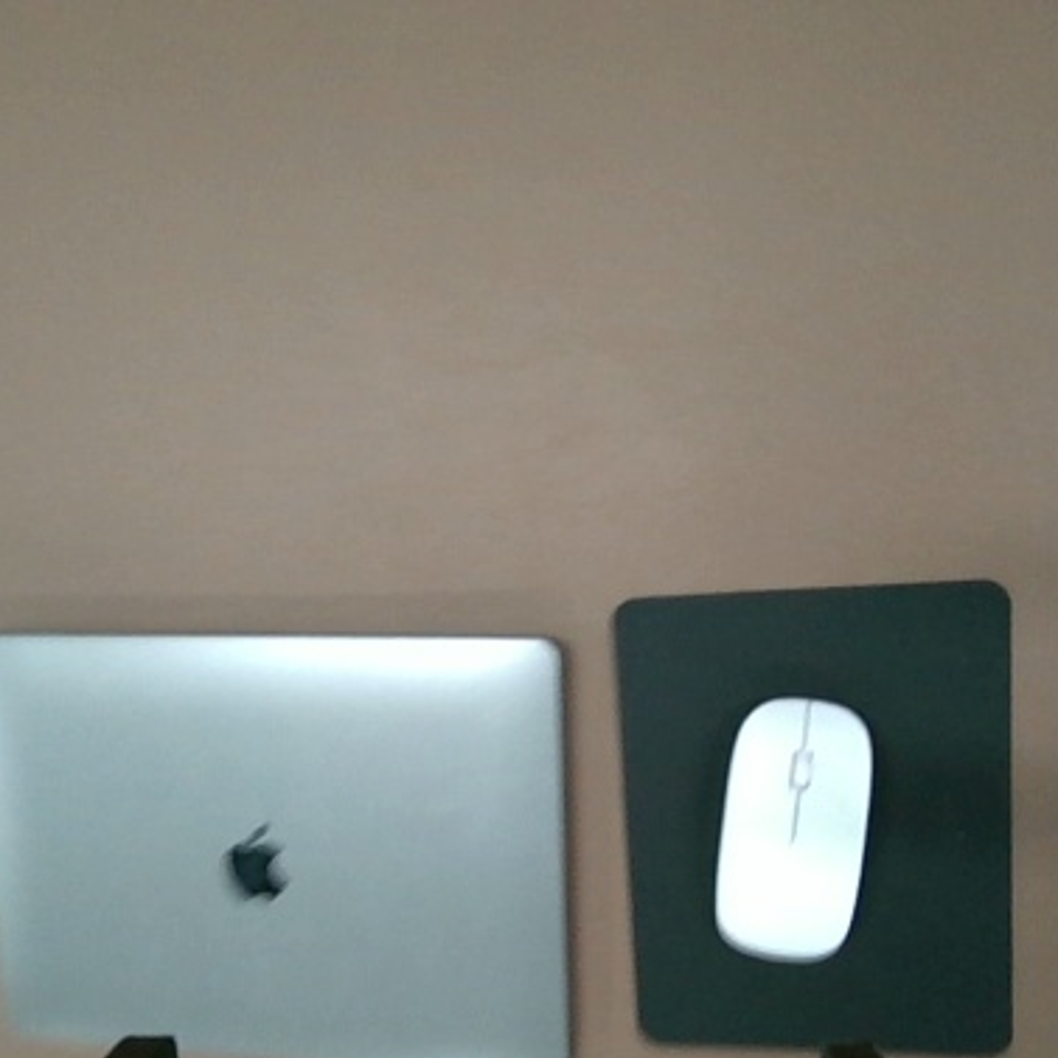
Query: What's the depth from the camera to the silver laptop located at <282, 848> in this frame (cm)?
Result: Approximately 51.4 cm.
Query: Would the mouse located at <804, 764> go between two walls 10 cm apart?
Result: Yes.
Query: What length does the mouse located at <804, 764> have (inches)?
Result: Approximately 4.5 in.
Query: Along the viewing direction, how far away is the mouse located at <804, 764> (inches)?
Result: Approximately 17.9 in.
